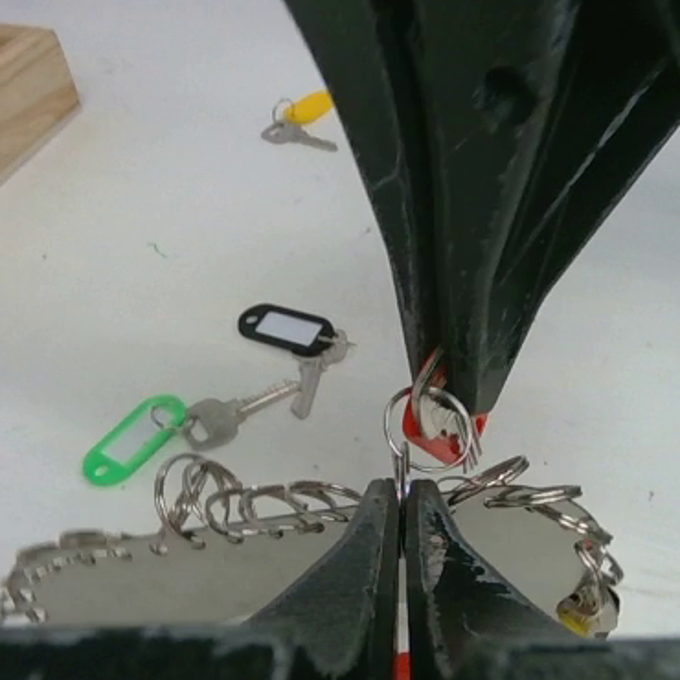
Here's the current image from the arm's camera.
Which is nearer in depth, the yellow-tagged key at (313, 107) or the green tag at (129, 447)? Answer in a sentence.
Looking at the yellow-tagged key at (313, 107) and the green tag at (129, 447), what sits nearer the lens is the green tag.
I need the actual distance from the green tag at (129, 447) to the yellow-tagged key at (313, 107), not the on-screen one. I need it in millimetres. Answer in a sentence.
A string stretched from the green tag at (129, 447) to the yellow-tagged key at (313, 107) would measure 294 millimetres.
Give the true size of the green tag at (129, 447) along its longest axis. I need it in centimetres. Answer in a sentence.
In real life, the green tag at (129, 447) is about 4.9 centimetres long.
